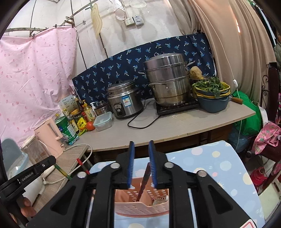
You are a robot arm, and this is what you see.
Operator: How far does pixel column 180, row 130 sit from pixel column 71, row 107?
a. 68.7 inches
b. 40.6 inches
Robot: b. 40.6 inches
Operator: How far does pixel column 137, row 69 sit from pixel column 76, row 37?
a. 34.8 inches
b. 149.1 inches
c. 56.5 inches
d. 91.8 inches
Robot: a. 34.8 inches
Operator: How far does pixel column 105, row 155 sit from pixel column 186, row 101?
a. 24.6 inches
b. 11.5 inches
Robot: a. 24.6 inches
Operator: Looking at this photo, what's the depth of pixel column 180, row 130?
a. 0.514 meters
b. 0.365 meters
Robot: a. 0.514 meters
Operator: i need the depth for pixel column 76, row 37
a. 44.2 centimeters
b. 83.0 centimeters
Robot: b. 83.0 centimeters
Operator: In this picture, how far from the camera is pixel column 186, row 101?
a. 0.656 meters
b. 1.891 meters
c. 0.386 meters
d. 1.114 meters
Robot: a. 0.656 meters
